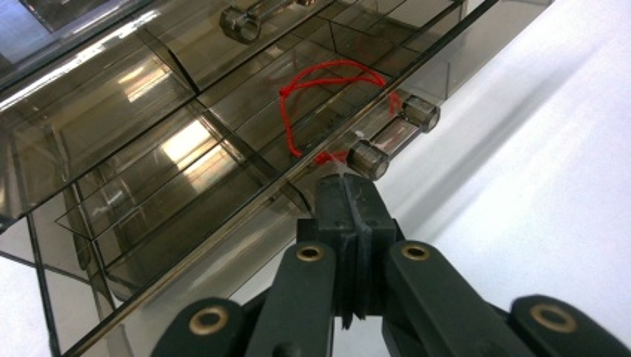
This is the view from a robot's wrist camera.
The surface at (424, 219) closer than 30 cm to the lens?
yes

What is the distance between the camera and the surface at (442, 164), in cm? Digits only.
15.9

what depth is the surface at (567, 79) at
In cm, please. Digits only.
17.0

